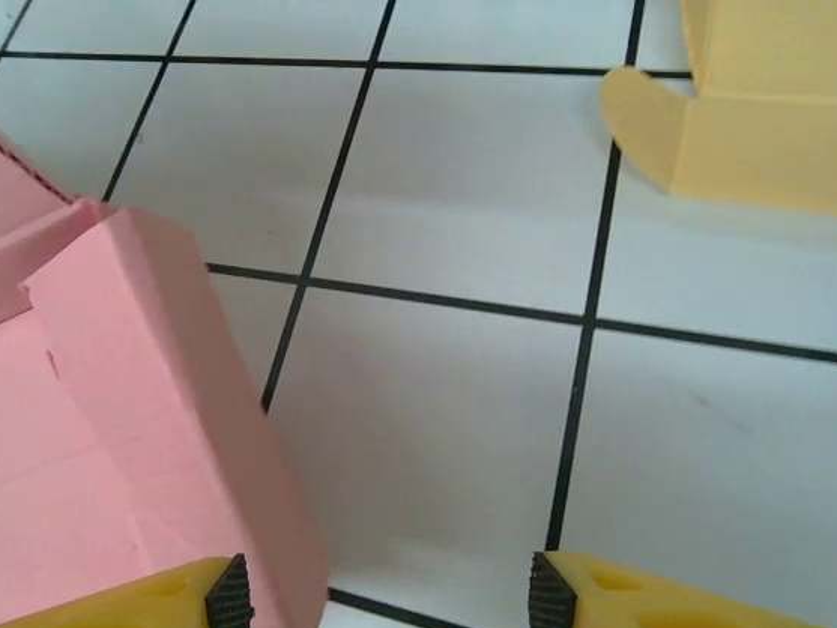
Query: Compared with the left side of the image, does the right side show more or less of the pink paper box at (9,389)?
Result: less
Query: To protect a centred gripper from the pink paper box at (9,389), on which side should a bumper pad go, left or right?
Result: left
